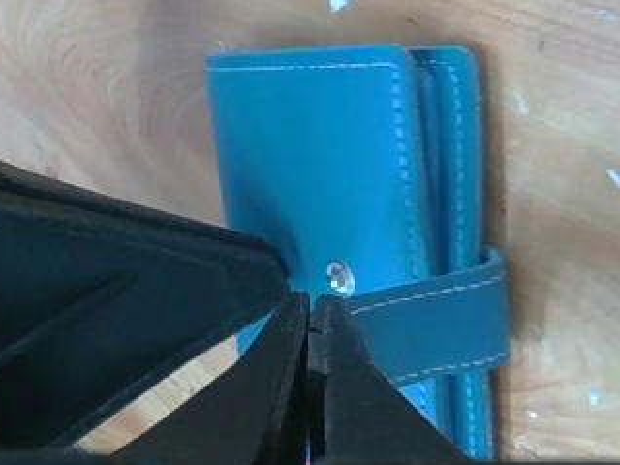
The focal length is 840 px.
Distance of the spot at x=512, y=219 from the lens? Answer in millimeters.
169mm
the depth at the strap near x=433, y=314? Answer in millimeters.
168mm
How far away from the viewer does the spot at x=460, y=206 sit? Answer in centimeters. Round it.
17cm
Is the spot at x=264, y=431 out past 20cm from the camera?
Nope
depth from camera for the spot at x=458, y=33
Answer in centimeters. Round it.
17cm
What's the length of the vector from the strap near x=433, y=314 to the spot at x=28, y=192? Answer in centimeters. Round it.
9cm
